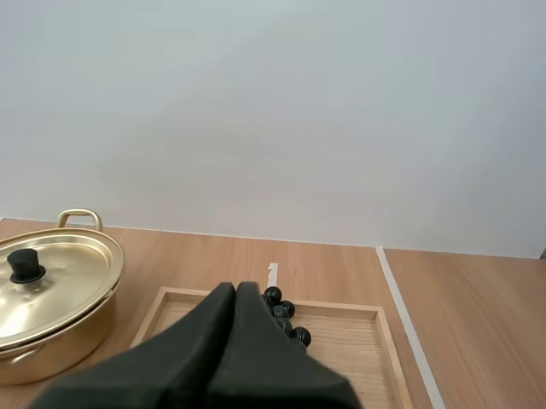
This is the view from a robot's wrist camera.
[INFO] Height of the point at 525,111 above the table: 0.224 m
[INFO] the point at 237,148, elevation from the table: 0.149 m
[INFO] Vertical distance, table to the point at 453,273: 0.000 m
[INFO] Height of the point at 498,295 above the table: 0.000 m
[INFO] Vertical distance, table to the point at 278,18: 0.309 m
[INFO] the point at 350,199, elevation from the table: 0.081 m
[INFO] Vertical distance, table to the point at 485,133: 0.194 m
